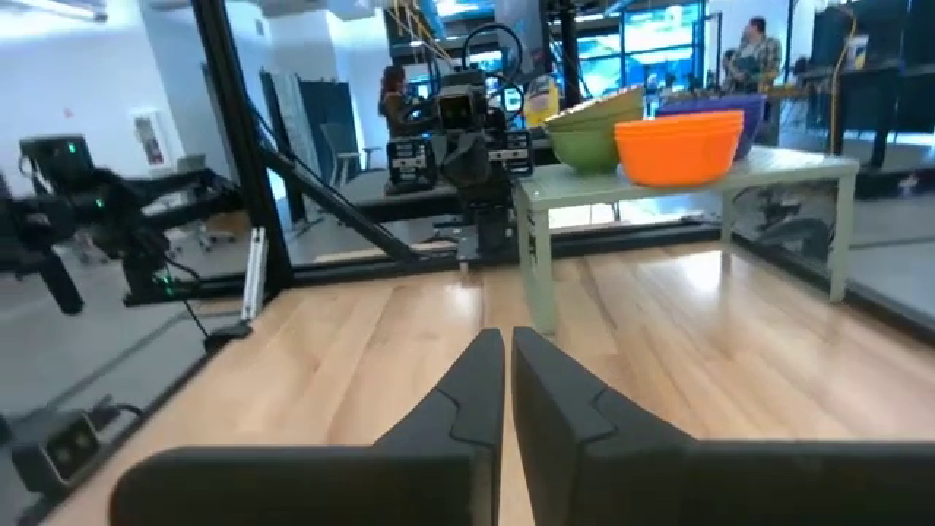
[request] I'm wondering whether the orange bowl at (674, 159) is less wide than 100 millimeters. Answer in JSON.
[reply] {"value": true}
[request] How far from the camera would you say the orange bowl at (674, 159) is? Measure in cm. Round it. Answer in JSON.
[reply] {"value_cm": 46}
